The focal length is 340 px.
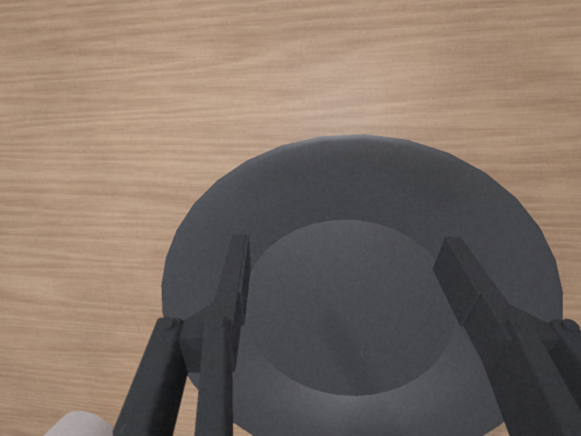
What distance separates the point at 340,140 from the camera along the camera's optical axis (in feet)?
0.53

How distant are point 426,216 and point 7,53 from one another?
9.53 inches

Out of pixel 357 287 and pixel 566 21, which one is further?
pixel 357 287

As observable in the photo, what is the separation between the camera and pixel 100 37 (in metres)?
0.18

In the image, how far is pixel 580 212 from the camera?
174 mm

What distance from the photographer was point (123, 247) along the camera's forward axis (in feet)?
0.72

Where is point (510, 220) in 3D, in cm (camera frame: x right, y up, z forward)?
(10.6, -0.1, 16.4)

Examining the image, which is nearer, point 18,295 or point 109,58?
point 109,58

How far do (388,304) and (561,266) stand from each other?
94 mm

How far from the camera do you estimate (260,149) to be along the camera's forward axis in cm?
18.6

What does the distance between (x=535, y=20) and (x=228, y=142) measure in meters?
0.15

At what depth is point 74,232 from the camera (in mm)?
222

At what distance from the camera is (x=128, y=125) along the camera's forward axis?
19.1 centimetres

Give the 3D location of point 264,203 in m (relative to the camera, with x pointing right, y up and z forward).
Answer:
(-0.014, 0.008, 0.184)

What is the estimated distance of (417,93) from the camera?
0.542ft

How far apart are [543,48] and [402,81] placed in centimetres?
6.1

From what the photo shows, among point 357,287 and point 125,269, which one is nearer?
point 357,287
